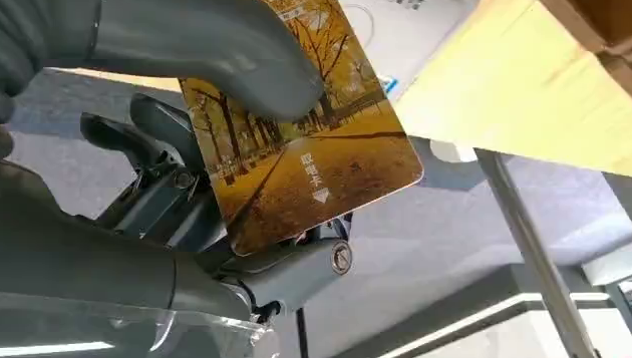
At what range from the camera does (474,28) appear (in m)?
0.222

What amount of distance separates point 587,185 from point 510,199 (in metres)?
1.046

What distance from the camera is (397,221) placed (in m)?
2.153

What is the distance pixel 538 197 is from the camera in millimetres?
2144

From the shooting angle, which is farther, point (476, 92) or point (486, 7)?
point (476, 92)

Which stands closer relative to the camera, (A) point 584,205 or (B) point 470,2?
(B) point 470,2

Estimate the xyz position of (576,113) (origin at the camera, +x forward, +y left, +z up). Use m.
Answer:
(0.301, -0.181, 0.046)

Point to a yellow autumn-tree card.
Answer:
(310,116)

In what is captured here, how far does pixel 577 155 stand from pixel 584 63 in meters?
0.116

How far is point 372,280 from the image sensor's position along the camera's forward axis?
283.9cm

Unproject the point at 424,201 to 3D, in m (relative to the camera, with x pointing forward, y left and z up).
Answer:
(2.015, -0.499, -0.100)

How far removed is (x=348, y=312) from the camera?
335.7 centimetres

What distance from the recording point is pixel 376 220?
2123 mm

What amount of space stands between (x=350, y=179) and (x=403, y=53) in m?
0.093

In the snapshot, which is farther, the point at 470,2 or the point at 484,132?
the point at 484,132

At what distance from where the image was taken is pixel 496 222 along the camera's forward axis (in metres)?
2.340

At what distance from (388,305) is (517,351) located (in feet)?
2.999

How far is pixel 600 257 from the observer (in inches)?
121.73
